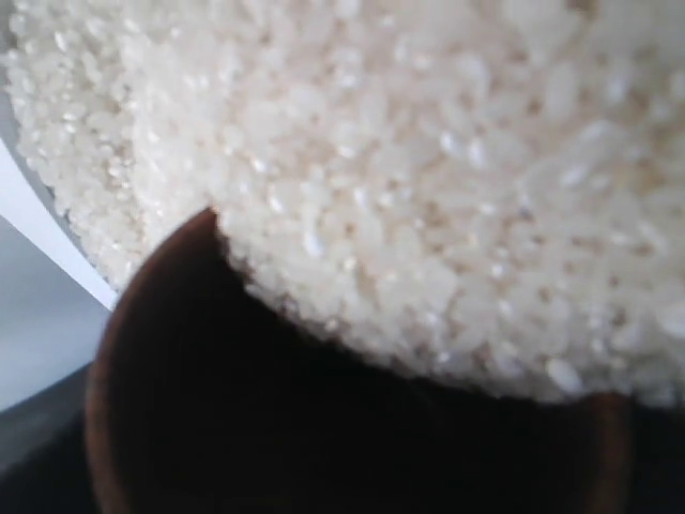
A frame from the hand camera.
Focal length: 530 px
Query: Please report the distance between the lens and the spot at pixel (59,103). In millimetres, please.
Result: 103 mm
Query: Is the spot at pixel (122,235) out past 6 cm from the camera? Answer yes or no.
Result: yes
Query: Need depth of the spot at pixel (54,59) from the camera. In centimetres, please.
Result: 9.5 cm
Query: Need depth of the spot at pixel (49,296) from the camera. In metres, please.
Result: 0.549 m
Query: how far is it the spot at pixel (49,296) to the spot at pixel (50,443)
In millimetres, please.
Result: 554 mm
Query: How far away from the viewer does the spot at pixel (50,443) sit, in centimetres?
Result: 6.4 cm
